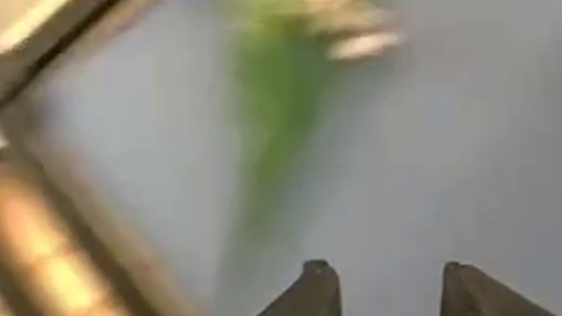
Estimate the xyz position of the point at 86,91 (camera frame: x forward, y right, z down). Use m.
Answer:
(0.418, -0.122, -0.042)

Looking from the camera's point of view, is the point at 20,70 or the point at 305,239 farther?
the point at 20,70

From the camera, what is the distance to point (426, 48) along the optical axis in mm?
377

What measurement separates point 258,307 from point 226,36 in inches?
6.66

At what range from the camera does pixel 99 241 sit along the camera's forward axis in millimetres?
383

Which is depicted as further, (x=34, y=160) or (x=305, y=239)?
(x=34, y=160)

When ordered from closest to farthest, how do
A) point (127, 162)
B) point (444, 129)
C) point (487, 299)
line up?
point (487, 299), point (444, 129), point (127, 162)

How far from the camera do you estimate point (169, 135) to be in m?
0.399

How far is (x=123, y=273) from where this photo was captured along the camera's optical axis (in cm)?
37.5

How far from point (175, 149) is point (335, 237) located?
0.113 meters

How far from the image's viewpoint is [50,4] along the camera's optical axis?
0.425 meters

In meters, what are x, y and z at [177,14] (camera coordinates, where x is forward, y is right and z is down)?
(0.420, -0.065, -0.092)

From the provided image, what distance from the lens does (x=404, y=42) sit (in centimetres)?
38.1

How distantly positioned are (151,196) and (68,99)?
3.45 inches

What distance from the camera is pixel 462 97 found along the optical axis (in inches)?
14.33

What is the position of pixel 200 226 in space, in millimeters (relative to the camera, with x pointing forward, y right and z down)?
(380, -46, 40)

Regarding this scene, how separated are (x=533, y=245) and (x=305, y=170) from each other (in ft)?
0.439

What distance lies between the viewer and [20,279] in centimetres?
39.0

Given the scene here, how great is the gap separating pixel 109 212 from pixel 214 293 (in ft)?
0.273

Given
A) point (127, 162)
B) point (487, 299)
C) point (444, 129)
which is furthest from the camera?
point (127, 162)

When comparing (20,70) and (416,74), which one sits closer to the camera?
(416,74)

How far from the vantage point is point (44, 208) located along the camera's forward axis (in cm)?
39.1

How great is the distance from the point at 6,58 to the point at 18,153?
6.3cm
